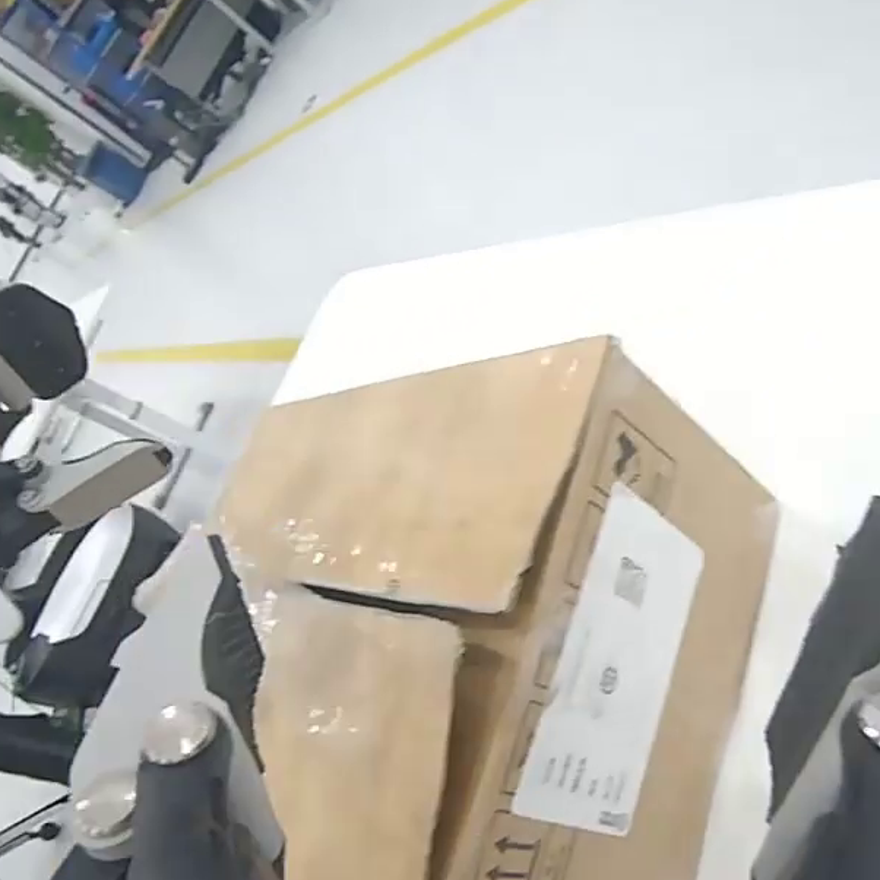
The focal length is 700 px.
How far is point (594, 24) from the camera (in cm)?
201.0
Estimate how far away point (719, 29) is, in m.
1.595
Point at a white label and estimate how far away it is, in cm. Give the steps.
Pixel: (608, 658)
Opposite edges: (566, 826), (662, 516)
Size in pixels = sqrt((662 - 566)**2 + (826 - 516)**2) = 325 px
Actual size ~ 12.9 cm
Distance from the camera = focal length * actual size / size in pixels = 700 * 12.9 / 325 = 27.8 cm
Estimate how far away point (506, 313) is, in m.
0.633
